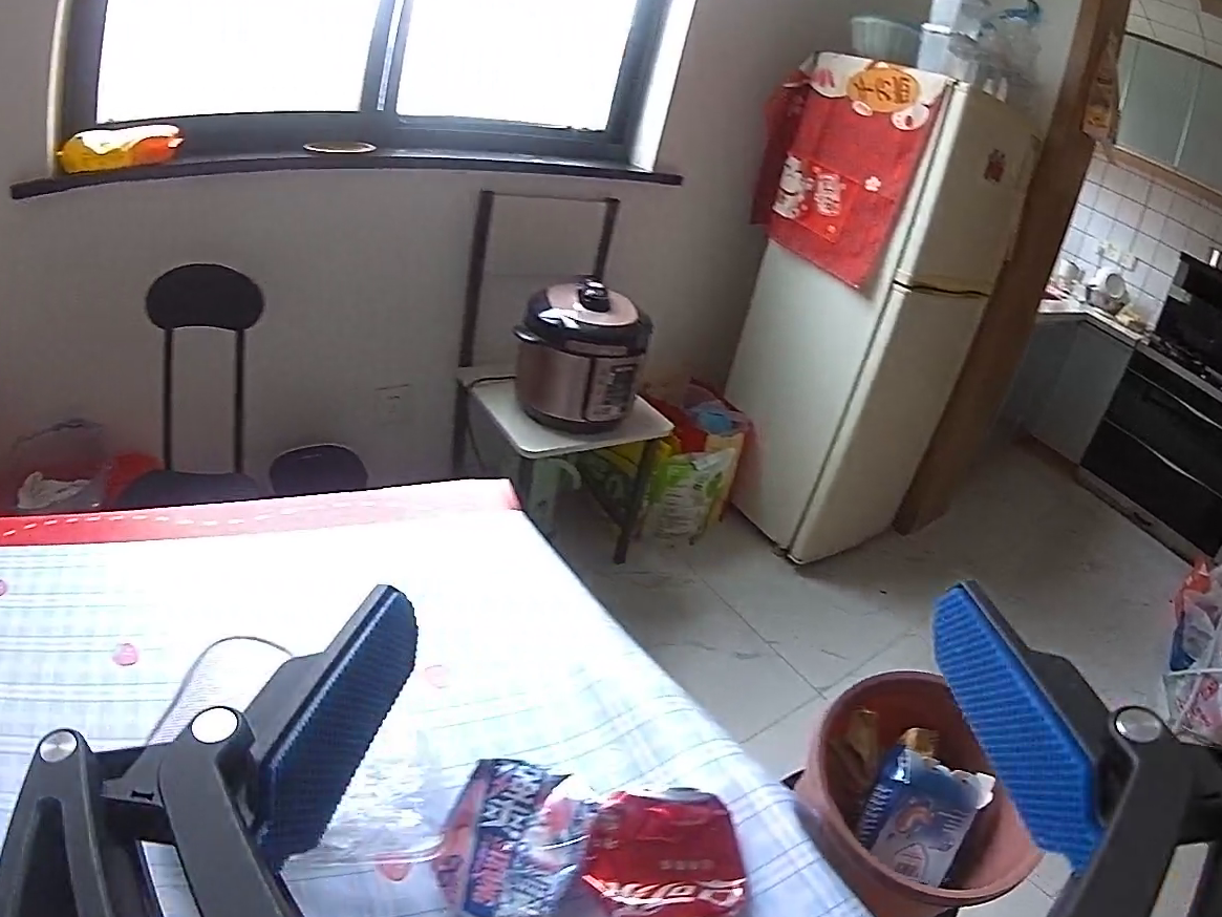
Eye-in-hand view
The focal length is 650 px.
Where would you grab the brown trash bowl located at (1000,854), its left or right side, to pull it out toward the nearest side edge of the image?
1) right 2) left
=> 1
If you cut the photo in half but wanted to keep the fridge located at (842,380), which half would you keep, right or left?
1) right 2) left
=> 1
